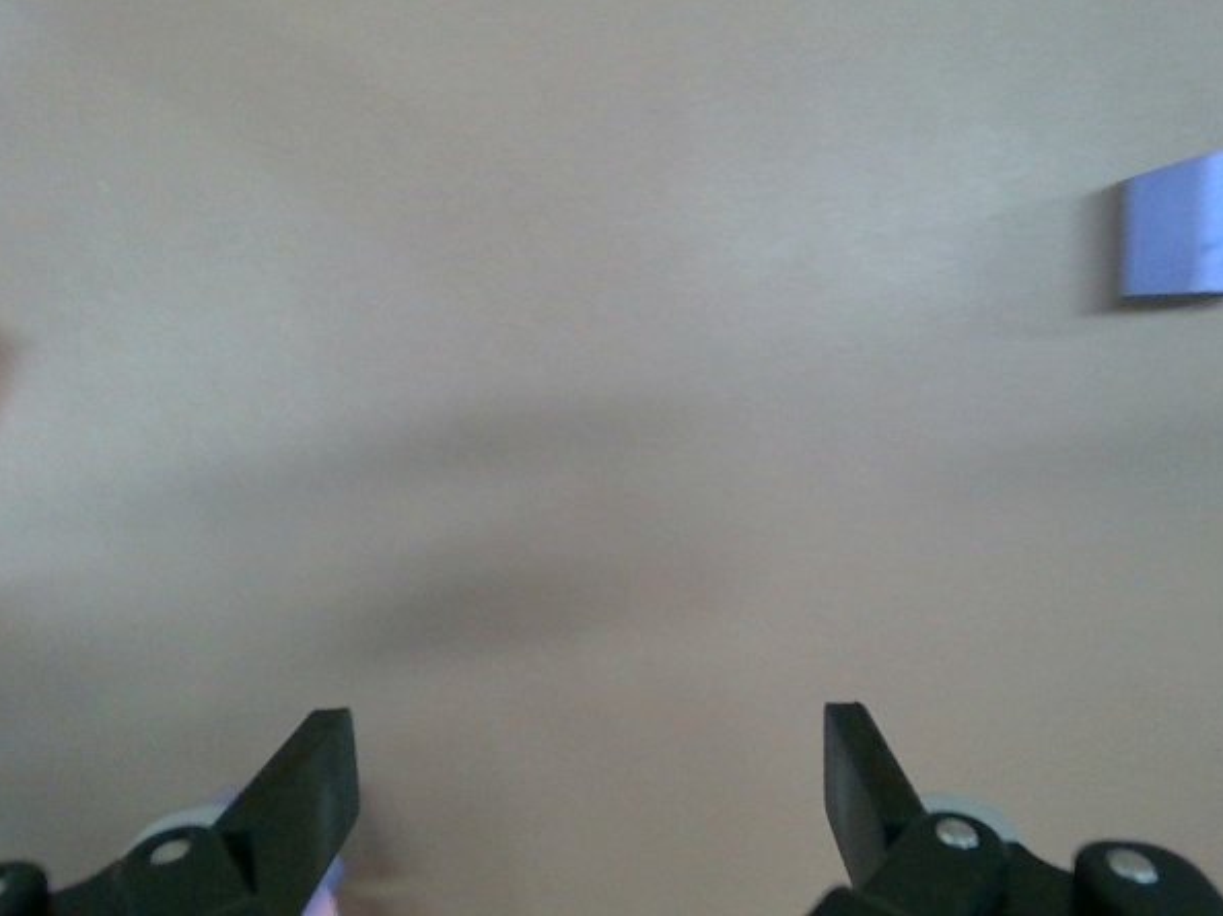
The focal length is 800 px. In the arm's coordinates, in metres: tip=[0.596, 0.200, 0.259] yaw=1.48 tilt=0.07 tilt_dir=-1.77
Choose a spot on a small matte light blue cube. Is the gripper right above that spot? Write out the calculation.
Small matte light blue cube: at (1213, 217)
Going straight down, the gripper lands at: (652, 483)
Error right in the picture ≈ 0.246 m
Error up in the picture ≈ 0.127 m
Picture right, in the arm's axes = (cos(yaw), sin(yaw)) = (cos(1.48), sin(1.48)) = (0.091, 0.996)
Picture up, in the arm's axes = (-sin(yaw), cos(yaw)) = (-0.996, 0.091)
Move = error right × picture right + error up × picture up = 0.246 × (0.091, 0.996) + 0.127 × (-0.996, 0.091) = (-0.104, 0.257) m
Goal = tip + move = (0.596, 0.200) + (-0.104, 0.257) = (0.492, 0.457) m
Length of the move = √((-0.104)² + 0.257²) = 0.277 m
Lined up (within 0.02 m)? 0.277 ≥ 0.02, so no
